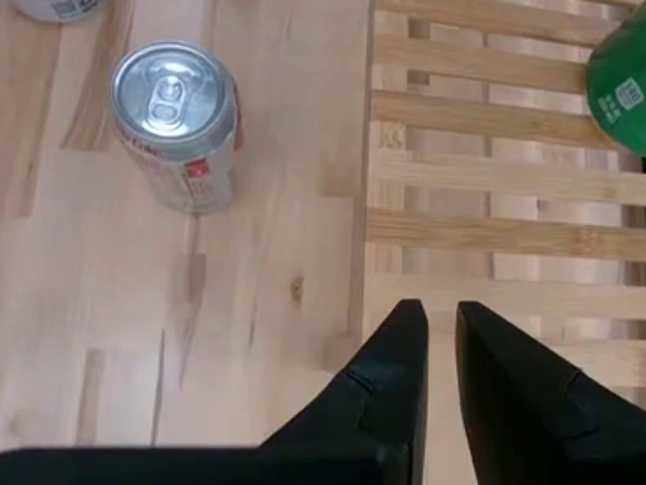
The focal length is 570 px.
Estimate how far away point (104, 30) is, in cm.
39.6
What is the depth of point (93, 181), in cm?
37.4
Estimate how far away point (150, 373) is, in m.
0.36
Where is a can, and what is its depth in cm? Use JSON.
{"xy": [174, 94], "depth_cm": 27.7}
